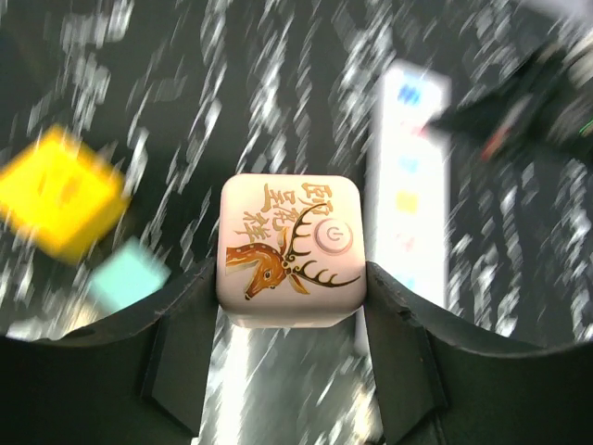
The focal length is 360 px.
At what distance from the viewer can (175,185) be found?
1.075 ft

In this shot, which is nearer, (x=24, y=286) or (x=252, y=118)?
(x=24, y=286)

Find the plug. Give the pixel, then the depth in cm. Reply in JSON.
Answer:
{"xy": [289, 248], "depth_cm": 13.2}

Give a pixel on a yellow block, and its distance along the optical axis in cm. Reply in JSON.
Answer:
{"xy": [56, 190], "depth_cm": 24.2}

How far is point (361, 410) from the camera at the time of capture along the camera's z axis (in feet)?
1.108

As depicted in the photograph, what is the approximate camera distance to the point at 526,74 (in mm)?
311

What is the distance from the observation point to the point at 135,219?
311mm

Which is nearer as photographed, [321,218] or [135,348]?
[135,348]

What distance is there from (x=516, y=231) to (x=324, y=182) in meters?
0.411

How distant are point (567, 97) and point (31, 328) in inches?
17.90

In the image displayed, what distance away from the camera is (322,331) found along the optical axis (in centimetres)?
34.2

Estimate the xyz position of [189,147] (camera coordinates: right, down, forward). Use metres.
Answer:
(-0.102, -0.074, 0.339)

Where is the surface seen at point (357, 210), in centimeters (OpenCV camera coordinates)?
(2.3, -0.6, 14.0)

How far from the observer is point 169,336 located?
8.6cm

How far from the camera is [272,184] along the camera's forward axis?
0.449 feet

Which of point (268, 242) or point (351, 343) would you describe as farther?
point (351, 343)

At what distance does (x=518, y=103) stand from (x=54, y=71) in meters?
0.407

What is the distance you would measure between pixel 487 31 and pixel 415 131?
10.48 inches

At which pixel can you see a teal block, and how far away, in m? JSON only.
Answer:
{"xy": [125, 279], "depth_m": 0.273}

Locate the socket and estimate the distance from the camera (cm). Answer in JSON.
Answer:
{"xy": [408, 213], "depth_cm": 36.6}

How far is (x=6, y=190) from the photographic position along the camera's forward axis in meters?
0.233
